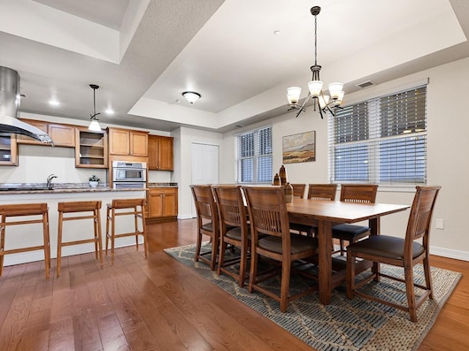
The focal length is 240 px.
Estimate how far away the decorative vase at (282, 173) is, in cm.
254.9
